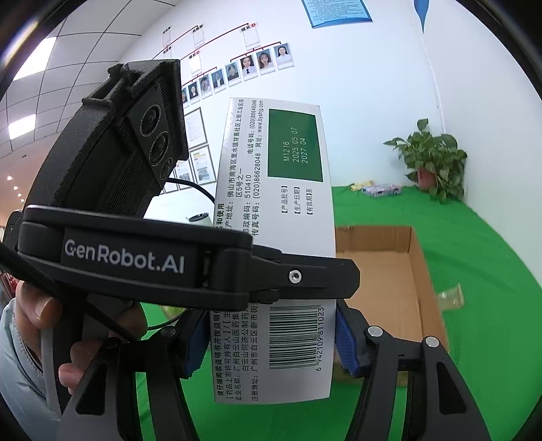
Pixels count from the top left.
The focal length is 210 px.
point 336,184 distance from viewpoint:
130.5cm.
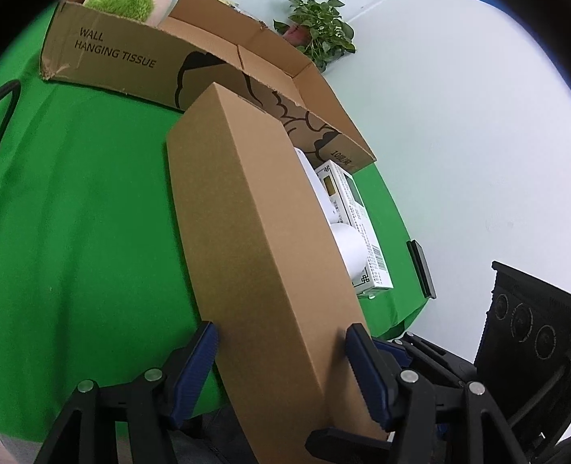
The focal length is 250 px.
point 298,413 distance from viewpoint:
8.7cm.
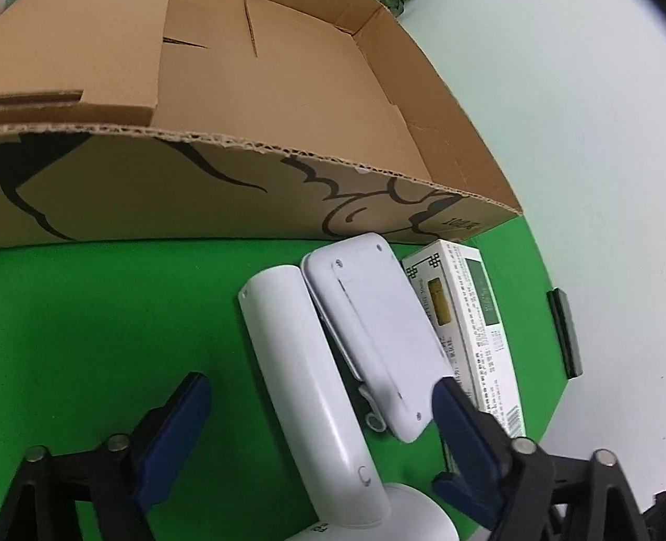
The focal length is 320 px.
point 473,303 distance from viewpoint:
20.2cm.
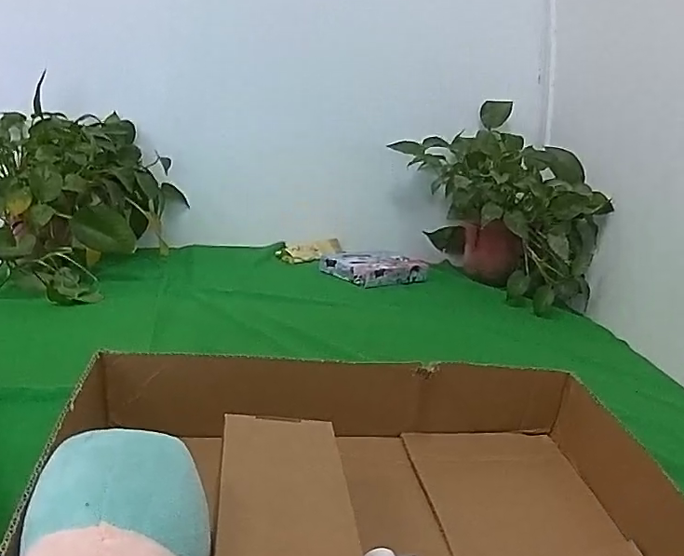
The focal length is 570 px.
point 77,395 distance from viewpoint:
38.0cm.
